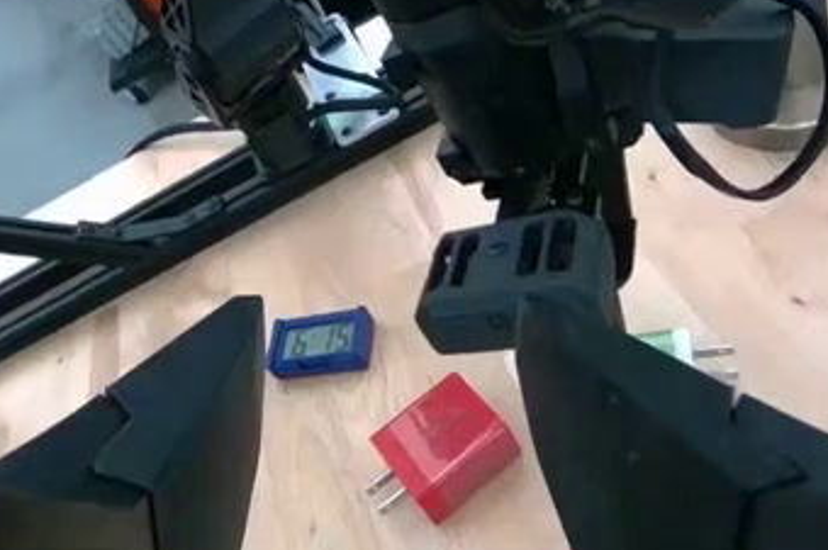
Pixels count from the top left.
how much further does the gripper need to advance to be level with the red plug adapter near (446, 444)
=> 8.2 in
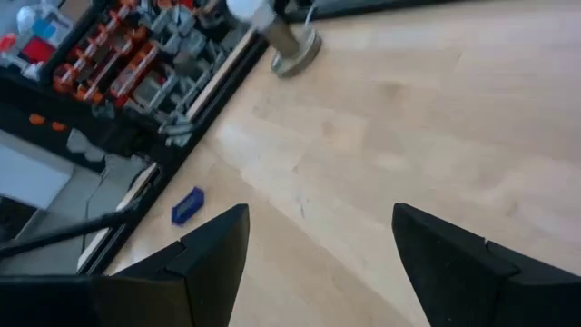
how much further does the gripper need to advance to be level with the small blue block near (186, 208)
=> 12.3 in
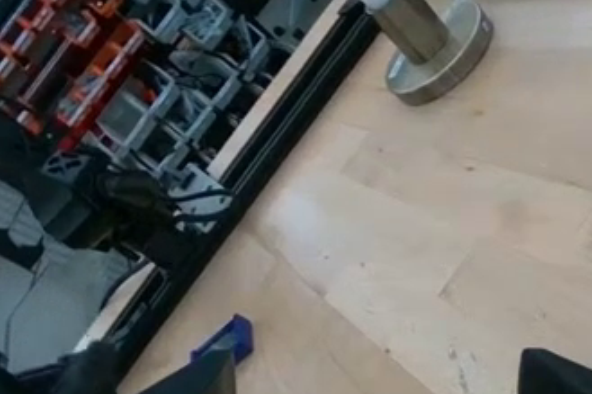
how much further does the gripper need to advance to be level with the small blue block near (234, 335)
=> 13.2 in
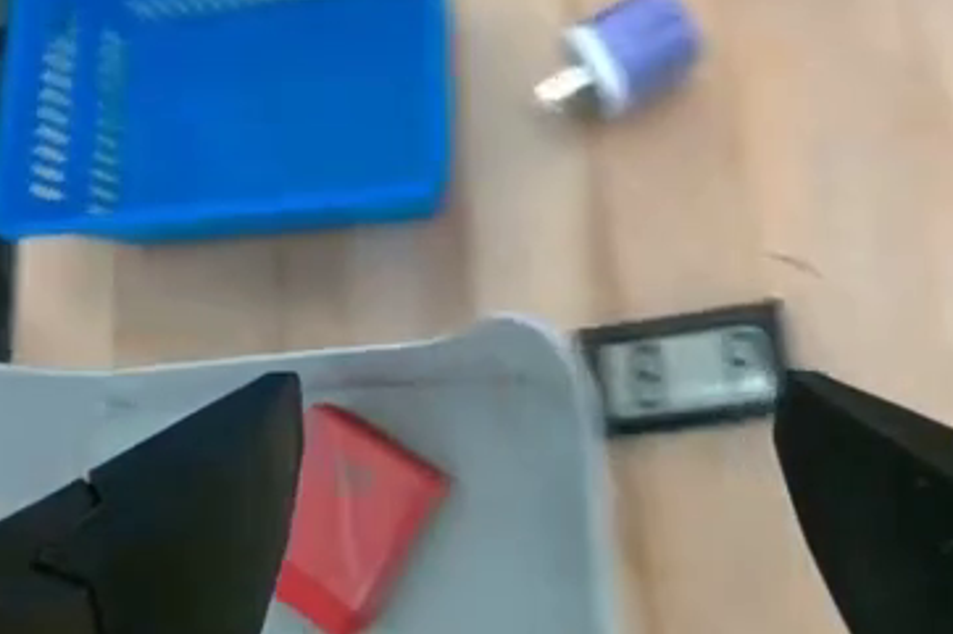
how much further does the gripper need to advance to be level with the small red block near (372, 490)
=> 4.5 in
